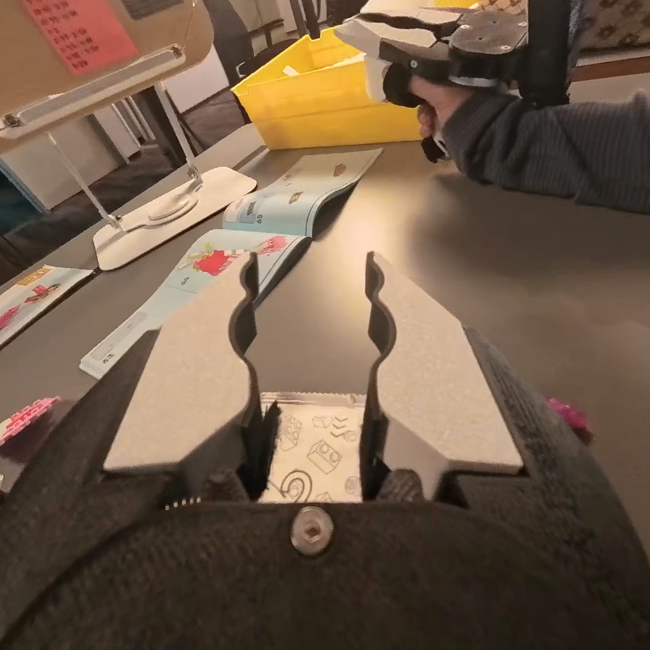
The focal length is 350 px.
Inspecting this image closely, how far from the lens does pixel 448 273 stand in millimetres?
252

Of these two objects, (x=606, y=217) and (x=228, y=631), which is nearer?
(x=228, y=631)

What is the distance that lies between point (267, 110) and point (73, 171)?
0.264 meters

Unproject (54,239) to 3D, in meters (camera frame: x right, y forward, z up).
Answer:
(-2.117, 2.619, 0.685)

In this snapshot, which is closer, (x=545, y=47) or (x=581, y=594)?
(x=581, y=594)

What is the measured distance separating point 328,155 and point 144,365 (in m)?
0.453

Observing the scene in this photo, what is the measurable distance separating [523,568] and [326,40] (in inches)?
28.05

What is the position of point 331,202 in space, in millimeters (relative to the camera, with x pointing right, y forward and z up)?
(6, 369, 135)

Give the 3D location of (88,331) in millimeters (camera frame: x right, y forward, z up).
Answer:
(-229, 332, -4)

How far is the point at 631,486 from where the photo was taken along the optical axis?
14.8 cm

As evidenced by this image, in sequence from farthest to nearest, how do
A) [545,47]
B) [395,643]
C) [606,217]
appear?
[606,217], [545,47], [395,643]

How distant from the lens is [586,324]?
0.198 meters

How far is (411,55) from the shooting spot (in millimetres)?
247

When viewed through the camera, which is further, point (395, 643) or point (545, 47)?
point (545, 47)

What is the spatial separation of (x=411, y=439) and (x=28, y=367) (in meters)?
0.382

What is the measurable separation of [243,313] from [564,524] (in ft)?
0.266

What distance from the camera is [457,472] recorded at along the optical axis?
0.066m

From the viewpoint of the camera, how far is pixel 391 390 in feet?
0.258

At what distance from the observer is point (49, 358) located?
319 millimetres

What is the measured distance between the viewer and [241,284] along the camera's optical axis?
0.110m

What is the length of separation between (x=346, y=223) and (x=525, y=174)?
0.152m

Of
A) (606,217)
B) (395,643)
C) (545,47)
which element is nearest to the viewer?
(395,643)

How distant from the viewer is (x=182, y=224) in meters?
0.431
